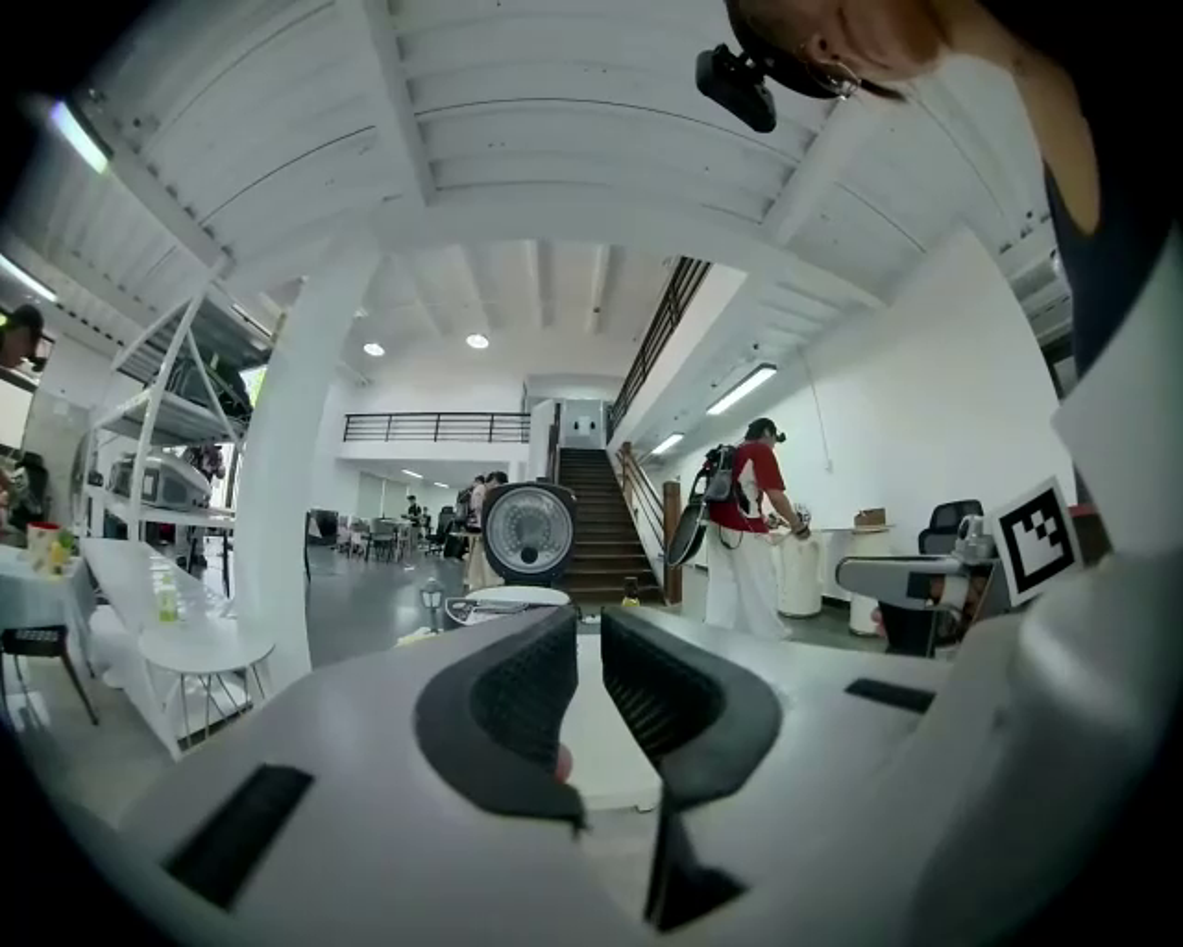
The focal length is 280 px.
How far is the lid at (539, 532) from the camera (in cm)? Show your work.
Actual size ≈ 25.5 cm
Edges: (481, 532), (573, 532)
Size in pixels = 573 − 481 = 92 px
Distance = focal length × actual size / size in pixels = 280 × 25.5 / 92 = 77.6 cm
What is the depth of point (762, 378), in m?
2.45
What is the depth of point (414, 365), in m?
5.96
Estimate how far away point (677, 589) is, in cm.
271.9
